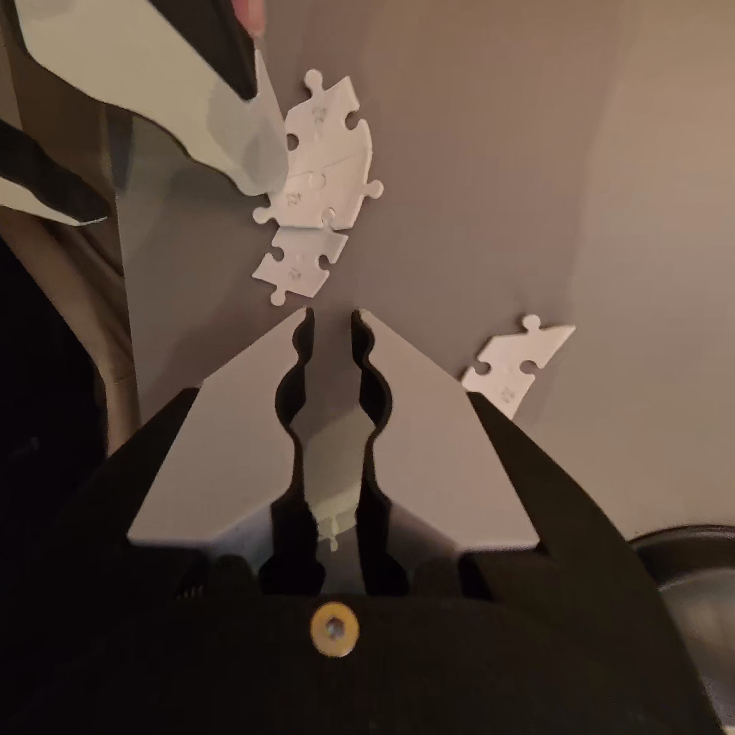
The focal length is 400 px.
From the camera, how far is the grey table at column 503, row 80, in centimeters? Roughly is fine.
13 cm
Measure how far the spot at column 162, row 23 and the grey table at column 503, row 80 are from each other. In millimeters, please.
104 mm
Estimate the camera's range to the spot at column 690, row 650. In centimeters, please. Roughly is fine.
17 cm
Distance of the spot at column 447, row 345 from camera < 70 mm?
No
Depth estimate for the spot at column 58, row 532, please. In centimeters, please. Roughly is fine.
6 cm
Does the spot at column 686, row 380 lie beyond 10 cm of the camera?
Yes
